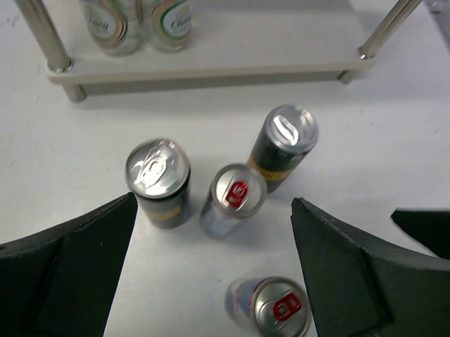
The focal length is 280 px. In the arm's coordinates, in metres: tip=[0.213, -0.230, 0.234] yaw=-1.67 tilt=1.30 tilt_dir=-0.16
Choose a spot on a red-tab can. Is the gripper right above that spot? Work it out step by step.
Red-tab can: at (269, 305)
Spot straight below the gripper: (181, 252)
Gap right in the picture ≈ 0.063 m
Gap up in the picture ≈ -0.055 m
Picture right, in the arm's axes = (cos(yaw), sin(yaw)) = (cos(-1.67), sin(-1.67)) = (-0.099, -0.995)
Picture up, in the arm's axes = (-sin(yaw), cos(yaw)) = (0.995, -0.099)
Move = gap right * picture right + gap up * picture up = 0.063 * (-0.099, -0.995) + (-0.055) * (0.995, -0.099) = (-0.061, -0.057) m
Target = tip + move = (0.213, -0.230) + (-0.061, -0.057) = (0.152, -0.287) m
Length of the move = sqrt((-0.061)^2 + (-0.057)^2) = 0.083 m
Lined up (within 0.02 m)? 0.083 >= 0.02, so no
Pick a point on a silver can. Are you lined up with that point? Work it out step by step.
Silver can: at (238, 189)
Spot straight below the gripper: (181, 252)
Gap right in the picture ≈ 0.037 m
Gap up in the picture ≈ 0.041 m
Picture right, in the arm's axes = (cos(yaw), sin(yaw)) = (cos(-1.67), sin(-1.67)) = (-0.099, -0.995)
Picture up, in the arm's axes = (-sin(yaw), cos(yaw)) = (0.995, -0.099)
Move = gap right * picture right + gap up * picture up = 0.037 * (-0.099, -0.995) + 0.041 * (0.995, -0.099) = (0.037, -0.041) m
Target = tip + move = (0.213, -0.230) + (0.037, -0.041) = (0.250, -0.271) m
Length of the move = sqrt(0.037^2 + (-0.041)^2) = 0.055 m
Lined up (within 0.02 m)? 0.055 >= 0.02, so no
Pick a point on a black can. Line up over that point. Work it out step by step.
Black can: at (288, 136)
Spot straight below the gripper: (181, 252)
Gap right in the picture ≈ 0.085 m
Gap up in the picture ≈ 0.095 m
Picture right, in the arm's axes = (cos(yaw), sin(yaw)) = (cos(-1.67), sin(-1.67)) = (-0.099, -0.995)
Picture up, in the arm's axes = (-sin(yaw), cos(yaw)) = (0.995, -0.099)
Move = gap right * picture right + gap up * picture up = 0.085 * (-0.099, -0.995) + 0.095 * (0.995, -0.099) = (0.086, -0.094) m
Target = tip + move = (0.213, -0.230) + (0.086, -0.094) = (0.299, -0.324) m
Length of the move = sqrt(0.086^2 + (-0.094)^2) = 0.127 m
Lined up already (within 0.02 m)? 0.127 >= 0.02, so no
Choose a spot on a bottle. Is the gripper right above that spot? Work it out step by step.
Bottle: at (113, 21)
Spot straight below the gripper: (181, 252)
Gap right in the picture ≈ -0.105 m
Gap up in the picture ≈ 0.237 m
Picture right, in the arm's axes = (cos(yaw), sin(yaw)) = (cos(-1.67), sin(-1.67)) = (-0.099, -0.995)
Picture up, in the arm's axes = (-sin(yaw), cos(yaw)) = (0.995, -0.099)
Move = gap right * picture right + gap up * picture up = -0.105 * (-0.099, -0.995) + 0.237 * (0.995, -0.099) = (0.246, 0.081) m
Target = tip + move = (0.213, -0.230) + (0.246, 0.081) = (0.459, -0.149) m
Length of the move = sqrt(0.246^2 + 0.081^2) = 0.259 m
Lined up (within 0.02 m)? 0.259 >= 0.02, so no
